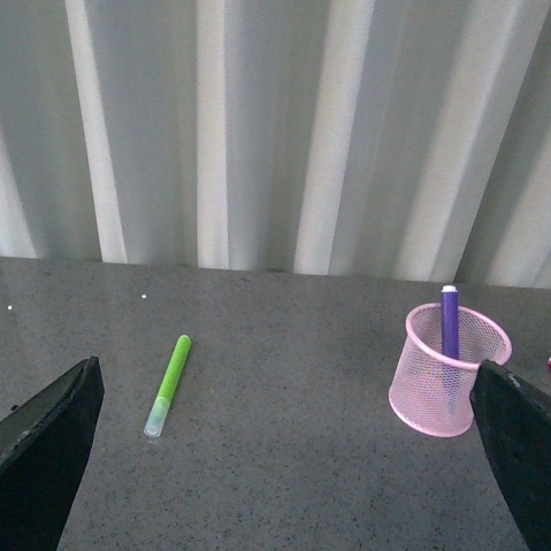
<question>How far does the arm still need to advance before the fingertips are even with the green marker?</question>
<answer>22.8 cm</answer>
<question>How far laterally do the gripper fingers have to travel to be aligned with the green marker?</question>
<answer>Left: 8.8 cm</answer>
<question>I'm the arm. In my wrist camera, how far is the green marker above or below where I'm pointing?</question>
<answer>Down: 25.5 cm</answer>
